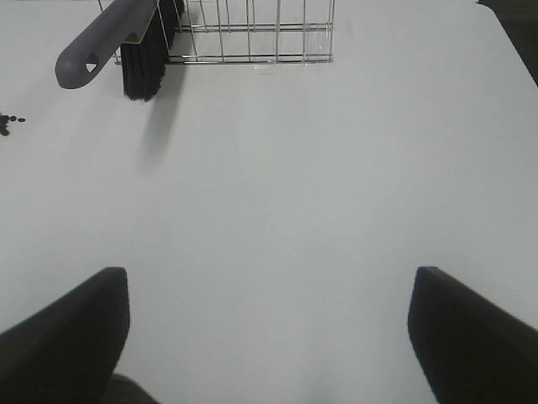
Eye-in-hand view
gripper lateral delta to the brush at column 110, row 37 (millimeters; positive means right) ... -146
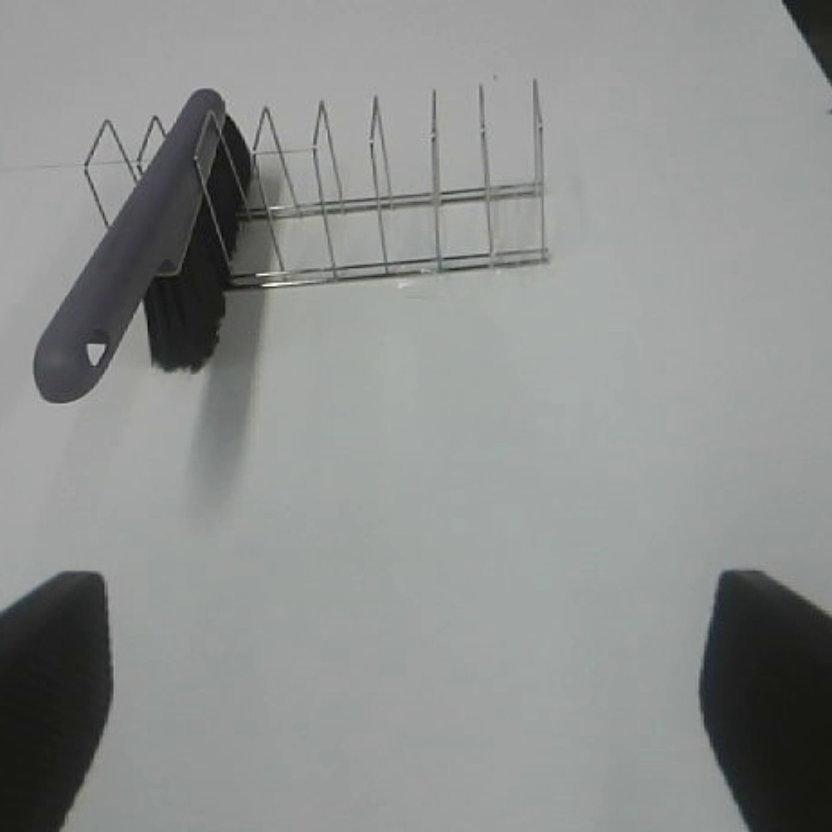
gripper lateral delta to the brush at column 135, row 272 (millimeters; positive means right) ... -136
